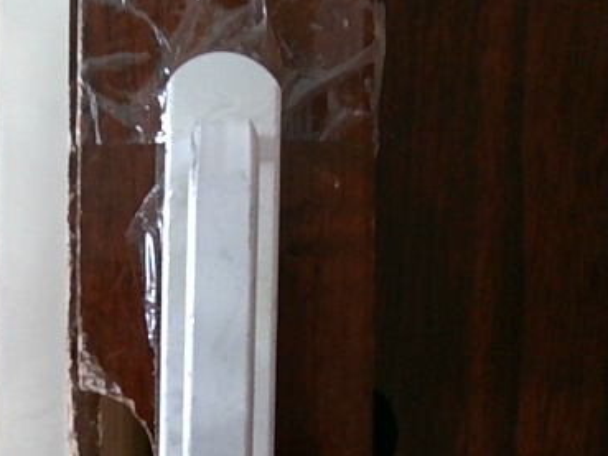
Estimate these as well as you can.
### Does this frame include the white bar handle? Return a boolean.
true

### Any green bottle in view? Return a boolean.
false

